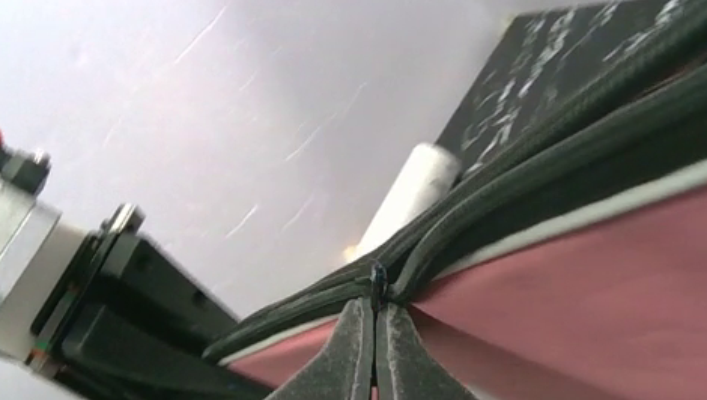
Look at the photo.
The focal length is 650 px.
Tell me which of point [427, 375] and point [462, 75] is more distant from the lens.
point [462, 75]
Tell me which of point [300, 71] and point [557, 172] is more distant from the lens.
point [300, 71]
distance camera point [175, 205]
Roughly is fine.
82cm
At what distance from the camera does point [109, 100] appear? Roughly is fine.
77cm
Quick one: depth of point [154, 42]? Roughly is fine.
78cm
